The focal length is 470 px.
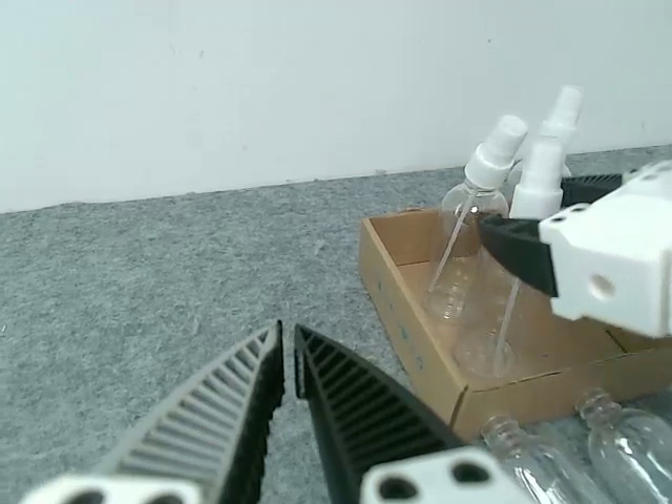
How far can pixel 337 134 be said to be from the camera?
0.570m

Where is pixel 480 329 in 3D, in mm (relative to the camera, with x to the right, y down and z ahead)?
(114, 58, 371)

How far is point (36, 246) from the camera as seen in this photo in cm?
47.3

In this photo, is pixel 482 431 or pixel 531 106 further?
pixel 531 106

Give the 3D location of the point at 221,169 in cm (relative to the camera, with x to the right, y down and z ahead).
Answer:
(-13.6, -10.2, 56.6)

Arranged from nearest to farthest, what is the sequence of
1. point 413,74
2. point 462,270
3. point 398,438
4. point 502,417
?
1. point 398,438
2. point 502,417
3. point 462,270
4. point 413,74

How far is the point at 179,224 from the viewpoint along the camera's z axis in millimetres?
506

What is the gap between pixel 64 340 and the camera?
1.279 feet

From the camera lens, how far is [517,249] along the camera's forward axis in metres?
0.203

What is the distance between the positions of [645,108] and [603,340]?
0.418m

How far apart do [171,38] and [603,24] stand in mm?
484

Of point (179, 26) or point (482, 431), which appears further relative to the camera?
point (179, 26)

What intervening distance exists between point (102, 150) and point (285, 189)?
202 mm

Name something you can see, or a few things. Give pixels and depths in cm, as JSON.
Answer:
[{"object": "white wall", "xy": [316, 85], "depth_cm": 52.5}]

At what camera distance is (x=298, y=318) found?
42.0 cm

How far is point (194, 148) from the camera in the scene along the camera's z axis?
1.777 feet

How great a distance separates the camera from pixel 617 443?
0.988 ft

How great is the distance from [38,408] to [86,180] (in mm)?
285
